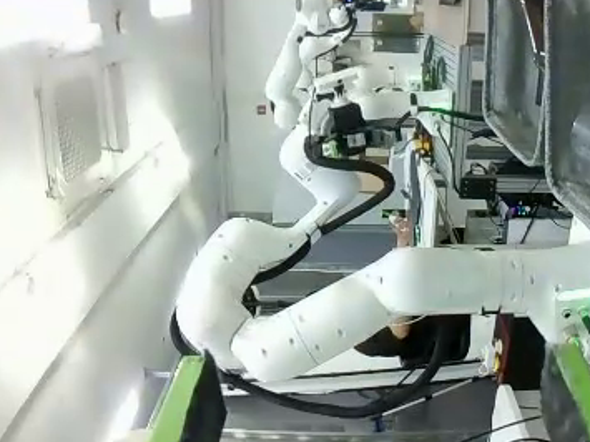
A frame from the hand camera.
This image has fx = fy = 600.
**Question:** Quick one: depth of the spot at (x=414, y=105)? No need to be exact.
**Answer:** 91 in

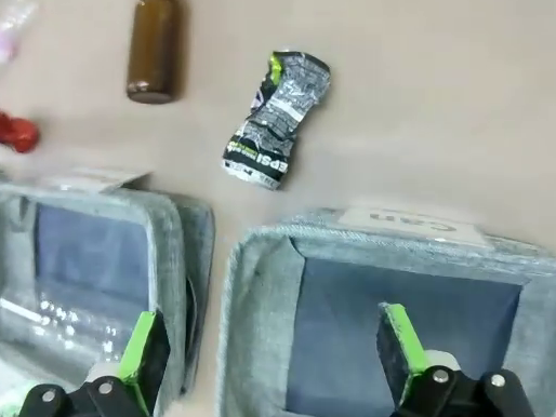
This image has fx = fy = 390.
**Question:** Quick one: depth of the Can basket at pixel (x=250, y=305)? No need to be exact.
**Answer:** 14 in

